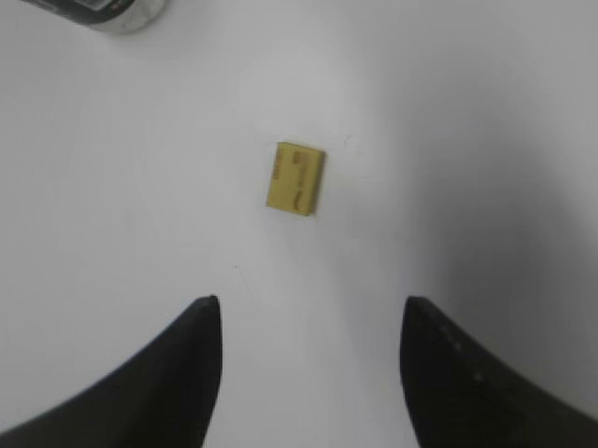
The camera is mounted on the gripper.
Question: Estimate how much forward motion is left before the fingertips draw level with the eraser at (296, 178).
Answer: I'd say 4.1in.

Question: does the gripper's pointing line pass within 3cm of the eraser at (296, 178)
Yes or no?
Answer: Yes

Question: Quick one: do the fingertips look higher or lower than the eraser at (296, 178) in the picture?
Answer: The fingertips are lower in the picture.

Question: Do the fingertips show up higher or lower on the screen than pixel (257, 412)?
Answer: The fingertips are higher in the picture.

